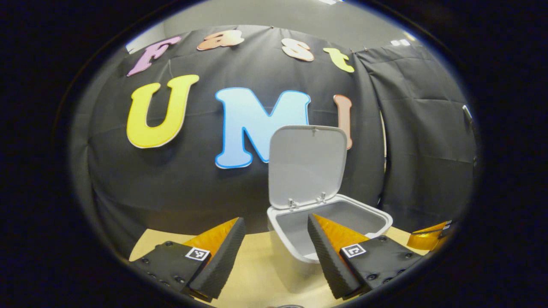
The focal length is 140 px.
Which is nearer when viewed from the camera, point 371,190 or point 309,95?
point 309,95

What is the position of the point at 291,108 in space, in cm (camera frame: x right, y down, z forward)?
(7.2, -22.5, 53.9)

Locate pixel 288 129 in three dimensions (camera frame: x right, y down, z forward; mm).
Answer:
(28, -59, 268)

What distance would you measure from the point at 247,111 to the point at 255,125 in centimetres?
6.9

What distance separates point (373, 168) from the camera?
28.82 inches

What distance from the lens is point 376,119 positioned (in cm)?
73.7

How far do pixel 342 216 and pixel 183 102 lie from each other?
715 millimetres

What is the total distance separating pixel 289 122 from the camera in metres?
0.53

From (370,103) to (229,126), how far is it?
942mm

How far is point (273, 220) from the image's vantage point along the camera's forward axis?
0.810 feet

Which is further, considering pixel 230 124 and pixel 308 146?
pixel 230 124

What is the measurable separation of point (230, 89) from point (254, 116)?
0.17 m

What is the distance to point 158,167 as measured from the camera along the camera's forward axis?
0.38m

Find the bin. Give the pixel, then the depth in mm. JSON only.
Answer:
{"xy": [284, 246], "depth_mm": 166}

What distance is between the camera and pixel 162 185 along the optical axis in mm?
384

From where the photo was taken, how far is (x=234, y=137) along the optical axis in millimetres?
468

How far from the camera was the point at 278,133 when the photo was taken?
0.870 ft

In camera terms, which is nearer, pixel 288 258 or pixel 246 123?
pixel 288 258
